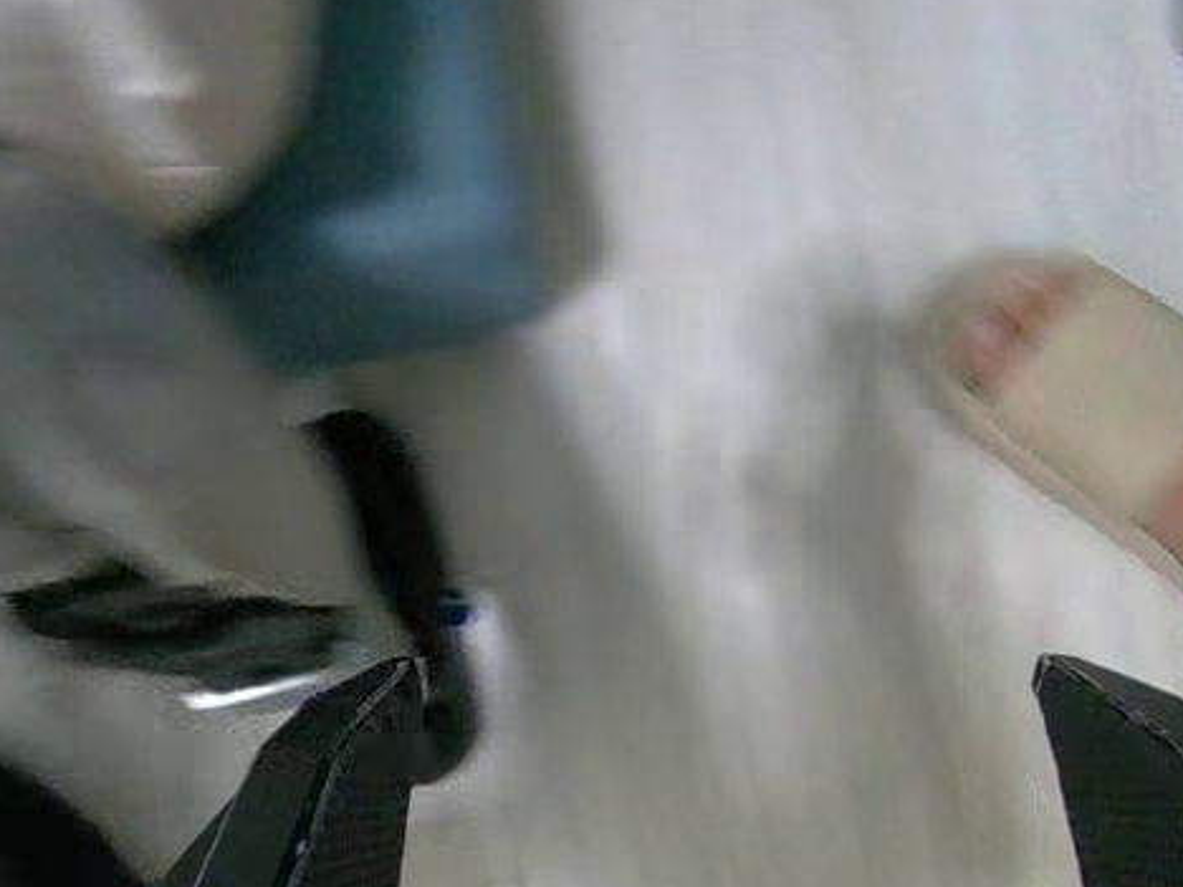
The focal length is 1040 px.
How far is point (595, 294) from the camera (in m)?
0.565
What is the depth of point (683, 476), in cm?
57.8
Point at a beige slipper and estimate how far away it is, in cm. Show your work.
Pixel: (1113, 405)
Endpoints: (1041, 490), (1169, 308)
Size in pixels = √((1169 − 1041)² + (490 − 308)²) = 223 px
Actual size ≈ 11.1 cm
Distance from the camera = focal length × actual size ÷ size in pixels = 1040 × 11.1 ÷ 223 = 51.8 cm
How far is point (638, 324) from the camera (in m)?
0.567
